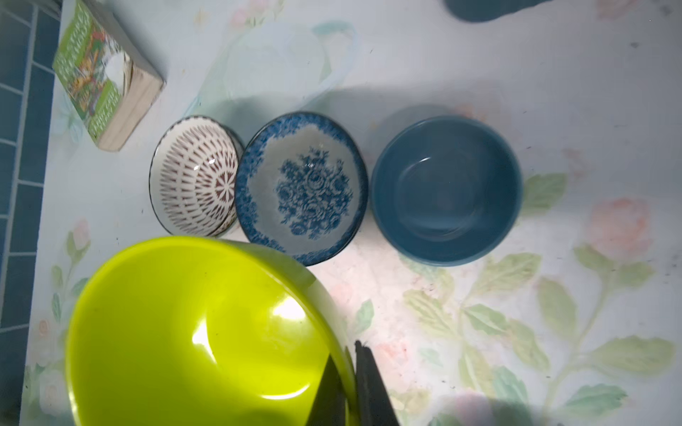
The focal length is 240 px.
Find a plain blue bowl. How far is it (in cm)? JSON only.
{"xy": [446, 176], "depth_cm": 22.6}
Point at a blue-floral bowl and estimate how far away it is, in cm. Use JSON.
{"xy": [302, 173], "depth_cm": 23.6}
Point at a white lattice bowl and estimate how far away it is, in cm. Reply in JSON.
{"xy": [195, 162], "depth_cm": 26.5}
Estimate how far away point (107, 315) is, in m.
0.09
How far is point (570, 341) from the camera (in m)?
0.20
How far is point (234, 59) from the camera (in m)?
0.32
